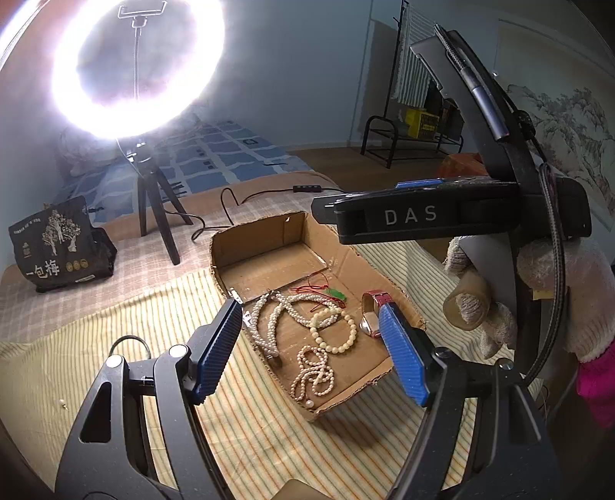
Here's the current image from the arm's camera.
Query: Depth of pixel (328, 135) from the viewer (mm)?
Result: I'd say 1953mm.
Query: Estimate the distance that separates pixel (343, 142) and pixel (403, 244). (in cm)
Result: Close to 191.5cm.
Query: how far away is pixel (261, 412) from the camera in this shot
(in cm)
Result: 19.7cm.
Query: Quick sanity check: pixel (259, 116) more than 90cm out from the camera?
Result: yes
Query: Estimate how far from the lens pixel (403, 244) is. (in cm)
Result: 43.2cm or so.
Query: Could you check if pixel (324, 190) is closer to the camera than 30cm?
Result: no
